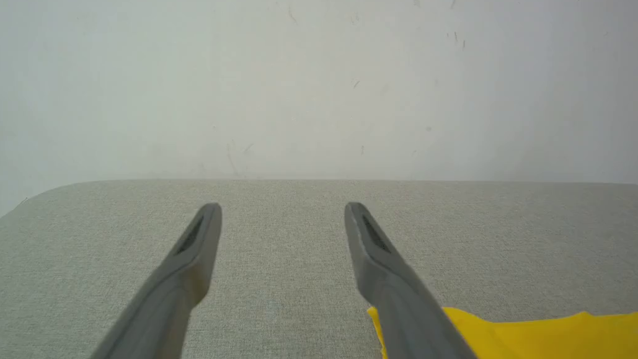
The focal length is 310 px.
What depth would a depth sensor at the camera report for pixel (x=290, y=140)? Answer: Approximately 57.3 centimetres.
Are the camera and pixel (x=460, y=278) separated by more than 16 centimetres? (yes/no) Answer: yes
Is pixel (x=77, y=246) nearer to the point the photo was taken from than pixel (x=398, y=146)? (yes/no) Answer: yes
how far is it pixel (x=460, y=278) to pixel (x=290, y=140) Answer: Around 38.0 centimetres.
From where this photo was taken, how far away is pixel (x=442, y=235)? Answer: 33.2 centimetres or so.
Tell me the distance from the camera to pixel (x=364, y=79). Answer: 52.8 centimetres.
Is pixel (x=437, y=271) less than 65 centimetres out from the lens? (yes/no) Answer: yes
